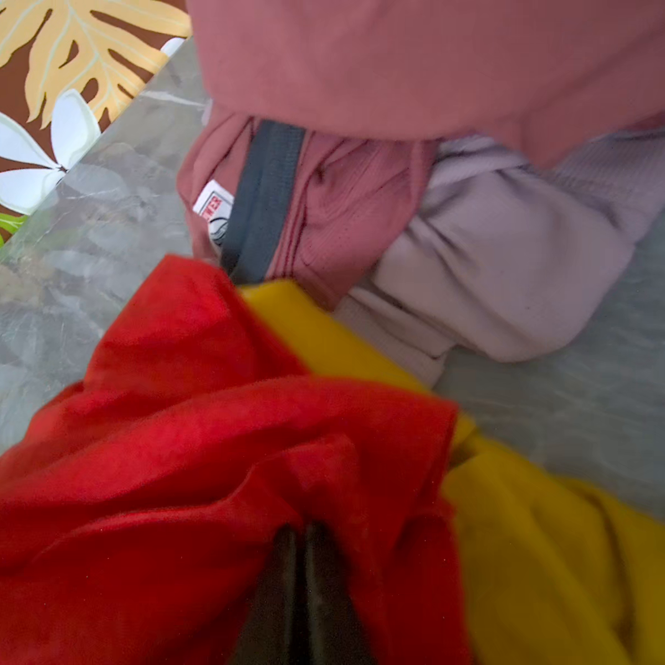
Is it the yellow cloth seen at (x=637, y=597) or the red cloth seen at (x=123, y=469) that is closer to the gripper's fingertips?
A. the red cloth B. the yellow cloth
A
which way from the dusty pink garment seen at (x=507, y=259) are the jaws in the image, right or left?
A. left B. right
A
relative to the red cloth seen at (x=123, y=469), is the dusty pink garment seen at (x=507, y=259) down or up in the photo
A. up B. down
A
Would going 96 millimetres forward leave the gripper's fingertips short of the dusty pink garment seen at (x=507, y=259)?
A. Yes B. No
B
